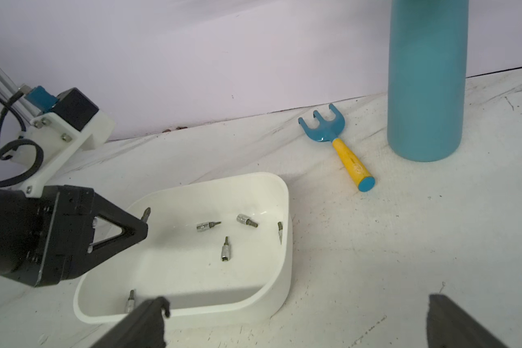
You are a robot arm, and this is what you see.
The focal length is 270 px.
Which of the blue vase or the yellow handle leaves more empty space between itself and the top of the image? The yellow handle
Going to the yellow handle and then back again, does the gripper move leftward first, in the camera's view? No
